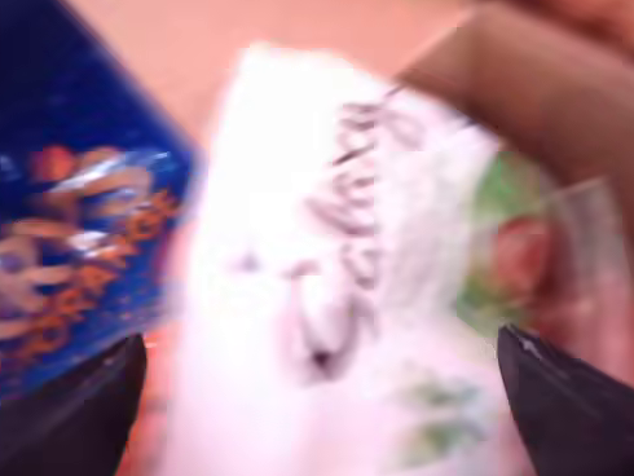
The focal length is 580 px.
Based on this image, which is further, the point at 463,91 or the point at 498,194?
the point at 463,91

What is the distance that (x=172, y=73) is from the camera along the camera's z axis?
0.654 feet

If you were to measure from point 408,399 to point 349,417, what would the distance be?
0.014 metres

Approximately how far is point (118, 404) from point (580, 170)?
0.164 metres

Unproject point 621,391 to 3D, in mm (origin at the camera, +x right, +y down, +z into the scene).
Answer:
(51, 26, 101)

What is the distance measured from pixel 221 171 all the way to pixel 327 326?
48 millimetres

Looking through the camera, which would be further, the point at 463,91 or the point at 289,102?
the point at 463,91

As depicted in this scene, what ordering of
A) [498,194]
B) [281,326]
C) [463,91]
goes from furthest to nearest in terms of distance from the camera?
[463,91] → [498,194] → [281,326]

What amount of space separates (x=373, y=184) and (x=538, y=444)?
6.9 cm

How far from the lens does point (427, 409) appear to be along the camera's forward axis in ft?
0.449

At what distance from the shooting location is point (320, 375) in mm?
132

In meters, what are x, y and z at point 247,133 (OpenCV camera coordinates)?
(-0.018, -0.028, 0.154)

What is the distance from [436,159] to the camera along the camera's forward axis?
0.158 metres

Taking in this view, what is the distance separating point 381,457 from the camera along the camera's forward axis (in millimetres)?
132

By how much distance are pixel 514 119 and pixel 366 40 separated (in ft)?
0.193

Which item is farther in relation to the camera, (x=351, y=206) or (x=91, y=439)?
(x=351, y=206)

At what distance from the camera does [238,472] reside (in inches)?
4.73

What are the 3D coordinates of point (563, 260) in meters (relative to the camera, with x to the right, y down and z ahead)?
(0.070, 0.006, 0.169)

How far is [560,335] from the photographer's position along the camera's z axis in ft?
0.535

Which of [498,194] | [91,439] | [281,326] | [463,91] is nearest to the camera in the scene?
[91,439]

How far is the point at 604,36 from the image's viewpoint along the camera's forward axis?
229 millimetres

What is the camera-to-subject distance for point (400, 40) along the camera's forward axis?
18.6 centimetres
